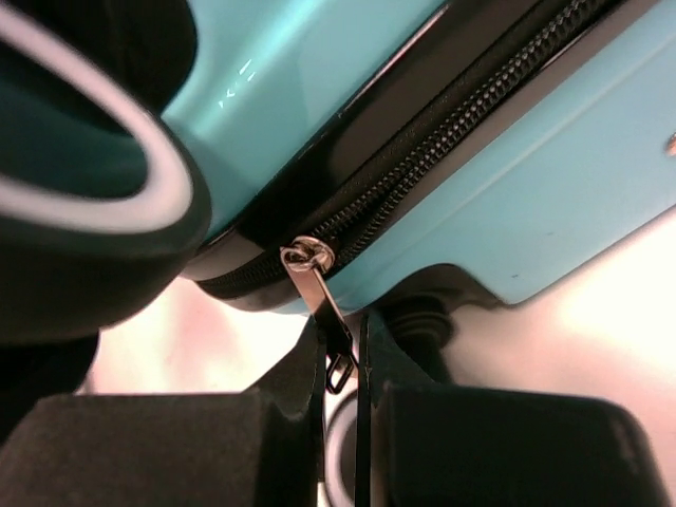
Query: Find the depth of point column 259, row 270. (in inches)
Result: 5.0
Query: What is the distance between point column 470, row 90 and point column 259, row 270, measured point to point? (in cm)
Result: 7.8
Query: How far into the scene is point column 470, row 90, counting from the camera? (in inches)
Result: 3.7
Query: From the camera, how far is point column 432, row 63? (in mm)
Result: 90
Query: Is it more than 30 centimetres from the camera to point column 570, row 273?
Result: No
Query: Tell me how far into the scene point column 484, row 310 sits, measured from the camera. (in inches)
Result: 7.7
